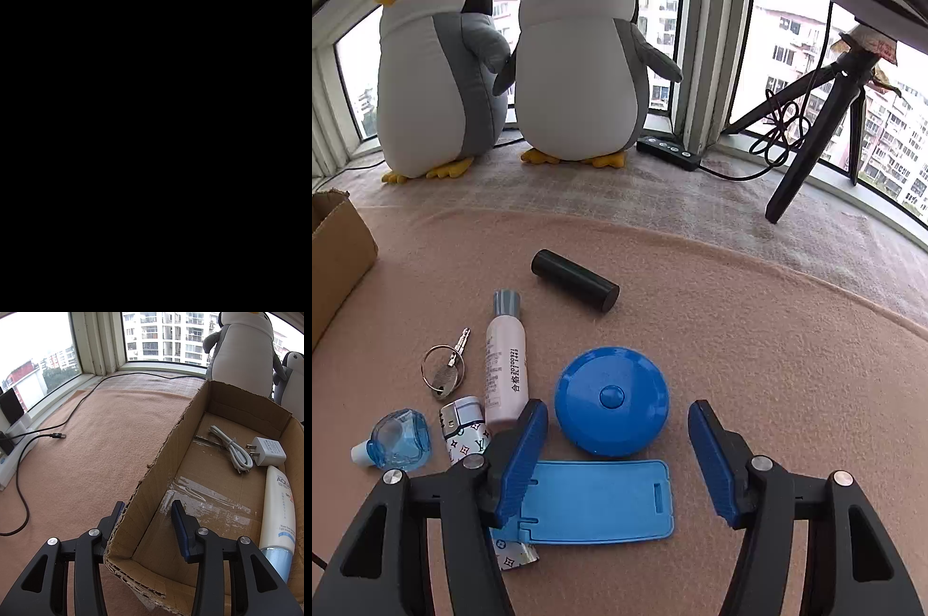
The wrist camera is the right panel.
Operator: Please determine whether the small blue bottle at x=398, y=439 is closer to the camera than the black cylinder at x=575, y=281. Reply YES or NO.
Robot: YES.
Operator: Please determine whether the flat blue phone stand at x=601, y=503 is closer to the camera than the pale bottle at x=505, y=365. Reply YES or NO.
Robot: YES.
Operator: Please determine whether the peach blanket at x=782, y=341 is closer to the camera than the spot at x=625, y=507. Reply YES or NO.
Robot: NO.
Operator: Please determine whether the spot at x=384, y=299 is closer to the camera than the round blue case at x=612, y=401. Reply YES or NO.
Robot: NO.
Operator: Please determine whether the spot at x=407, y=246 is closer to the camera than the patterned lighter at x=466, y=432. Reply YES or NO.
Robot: NO.
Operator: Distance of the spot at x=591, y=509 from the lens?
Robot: 9.5 cm.
